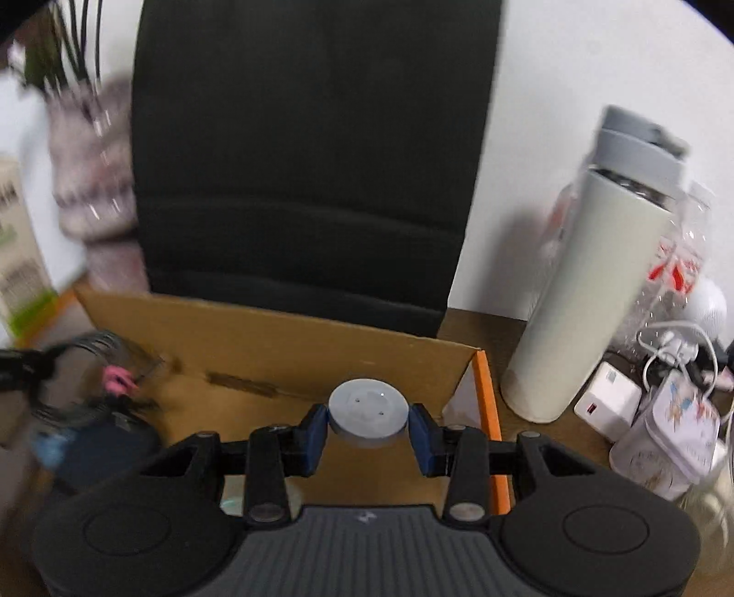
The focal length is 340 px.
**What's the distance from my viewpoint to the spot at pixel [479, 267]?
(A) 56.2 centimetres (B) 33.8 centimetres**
B

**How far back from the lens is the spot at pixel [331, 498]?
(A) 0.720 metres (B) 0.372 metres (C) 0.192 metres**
C

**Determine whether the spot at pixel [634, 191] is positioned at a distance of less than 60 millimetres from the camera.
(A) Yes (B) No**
B

